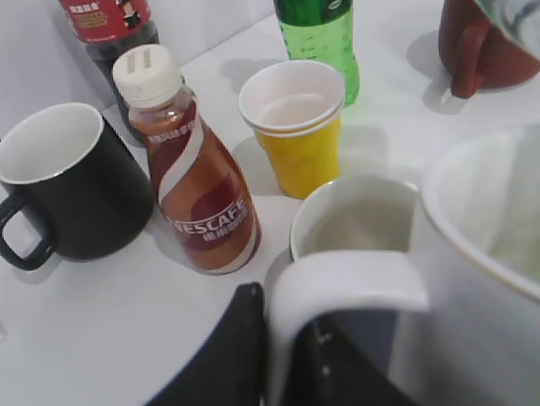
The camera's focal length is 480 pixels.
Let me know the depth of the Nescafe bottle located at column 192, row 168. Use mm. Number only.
271
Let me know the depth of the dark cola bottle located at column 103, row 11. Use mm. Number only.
338
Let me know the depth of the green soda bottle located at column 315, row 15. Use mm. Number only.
347
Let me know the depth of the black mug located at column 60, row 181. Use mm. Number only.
315
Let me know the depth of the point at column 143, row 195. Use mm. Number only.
375
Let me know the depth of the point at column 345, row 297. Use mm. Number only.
90
